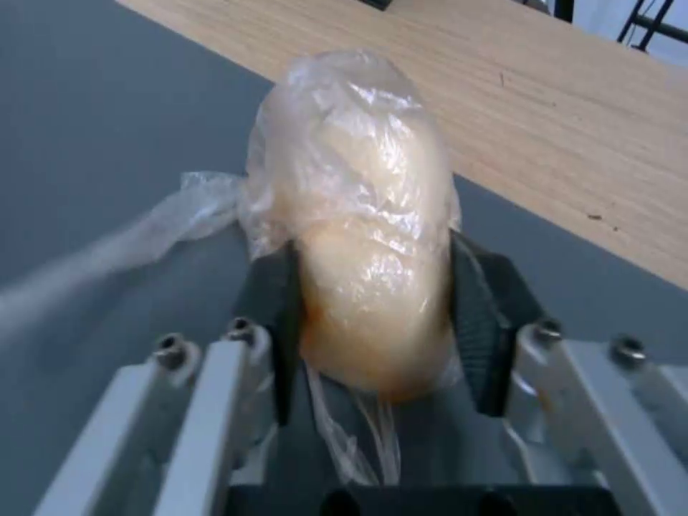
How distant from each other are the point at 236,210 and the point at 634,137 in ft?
0.835

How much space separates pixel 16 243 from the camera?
4.93 inches

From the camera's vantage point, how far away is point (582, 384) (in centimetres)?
6.5

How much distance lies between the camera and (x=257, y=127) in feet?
0.429

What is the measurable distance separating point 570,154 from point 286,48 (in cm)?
18.0

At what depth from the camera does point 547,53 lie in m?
0.273

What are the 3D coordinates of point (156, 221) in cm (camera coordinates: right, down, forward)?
(-7.6, -1.2, 13.9)

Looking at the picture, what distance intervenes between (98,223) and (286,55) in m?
0.132

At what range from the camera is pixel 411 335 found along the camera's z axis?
0.107 m

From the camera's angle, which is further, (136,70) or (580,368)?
(136,70)

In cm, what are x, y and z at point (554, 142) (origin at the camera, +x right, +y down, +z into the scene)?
(12.6, -5.4, 21.1)

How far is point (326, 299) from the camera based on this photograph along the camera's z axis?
10.8 centimetres

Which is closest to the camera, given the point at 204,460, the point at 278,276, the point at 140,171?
the point at 204,460

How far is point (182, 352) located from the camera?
0.081 metres

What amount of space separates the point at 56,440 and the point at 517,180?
0.685 ft

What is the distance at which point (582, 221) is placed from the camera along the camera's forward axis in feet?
0.587

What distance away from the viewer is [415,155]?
0.377ft

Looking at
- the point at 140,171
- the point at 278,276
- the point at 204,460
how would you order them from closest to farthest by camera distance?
the point at 204,460
the point at 278,276
the point at 140,171

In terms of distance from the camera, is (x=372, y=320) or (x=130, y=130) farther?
(x=130, y=130)

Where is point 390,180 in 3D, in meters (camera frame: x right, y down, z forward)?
(0.014, -0.019, 0.113)

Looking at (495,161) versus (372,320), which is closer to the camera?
(372,320)

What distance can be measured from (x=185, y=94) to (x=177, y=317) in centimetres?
10.1

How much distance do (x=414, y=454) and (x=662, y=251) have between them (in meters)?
0.161
